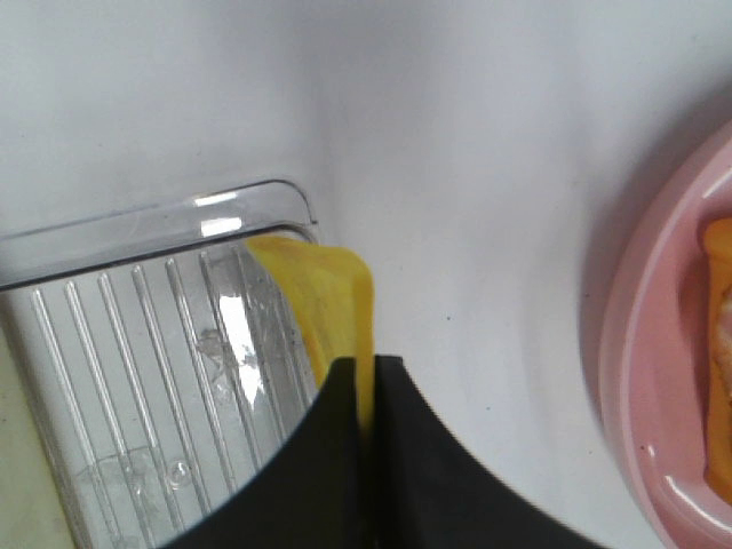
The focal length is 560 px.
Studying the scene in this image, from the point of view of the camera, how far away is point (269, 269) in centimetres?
19.5

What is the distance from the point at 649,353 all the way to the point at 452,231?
0.09 m

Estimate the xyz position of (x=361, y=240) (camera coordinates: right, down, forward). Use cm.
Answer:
(-0.1, -0.3, 20.0)

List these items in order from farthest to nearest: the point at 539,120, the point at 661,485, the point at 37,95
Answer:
the point at 661,485 → the point at 539,120 → the point at 37,95

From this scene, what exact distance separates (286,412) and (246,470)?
27 mm

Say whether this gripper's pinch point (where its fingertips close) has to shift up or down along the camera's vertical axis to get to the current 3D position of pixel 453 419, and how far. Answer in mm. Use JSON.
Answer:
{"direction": "down", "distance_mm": 33}

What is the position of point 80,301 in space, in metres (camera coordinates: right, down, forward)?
(-0.095, 0.017, 0.191)

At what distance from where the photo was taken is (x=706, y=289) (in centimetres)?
21.2

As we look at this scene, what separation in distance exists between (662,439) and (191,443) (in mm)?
178

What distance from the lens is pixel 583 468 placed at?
22.8 cm

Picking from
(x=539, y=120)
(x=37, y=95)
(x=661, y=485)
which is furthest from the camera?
(x=661, y=485)

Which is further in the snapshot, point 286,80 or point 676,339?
point 676,339

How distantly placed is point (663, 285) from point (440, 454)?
6.46 inches

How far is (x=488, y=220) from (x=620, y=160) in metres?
0.05

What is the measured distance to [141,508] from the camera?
0.678 ft

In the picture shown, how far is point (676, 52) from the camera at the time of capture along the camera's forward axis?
20.2cm

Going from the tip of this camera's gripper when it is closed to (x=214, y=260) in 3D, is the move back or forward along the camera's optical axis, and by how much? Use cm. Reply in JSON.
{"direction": "forward", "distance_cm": 7.3}

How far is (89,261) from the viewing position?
0.19 meters

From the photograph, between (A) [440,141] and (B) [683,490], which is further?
(B) [683,490]

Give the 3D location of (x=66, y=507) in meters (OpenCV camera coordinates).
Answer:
(-0.105, 0.092, 0.202)

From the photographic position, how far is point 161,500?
0.679ft

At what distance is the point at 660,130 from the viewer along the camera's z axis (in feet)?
0.68

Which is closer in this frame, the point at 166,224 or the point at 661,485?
the point at 166,224

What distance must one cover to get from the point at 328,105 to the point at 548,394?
0.450ft

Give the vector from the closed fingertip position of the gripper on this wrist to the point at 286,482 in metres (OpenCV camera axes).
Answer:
(-0.010, -0.002, -0.047)

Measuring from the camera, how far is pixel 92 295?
0.19m

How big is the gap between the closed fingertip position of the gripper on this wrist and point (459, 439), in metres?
0.11
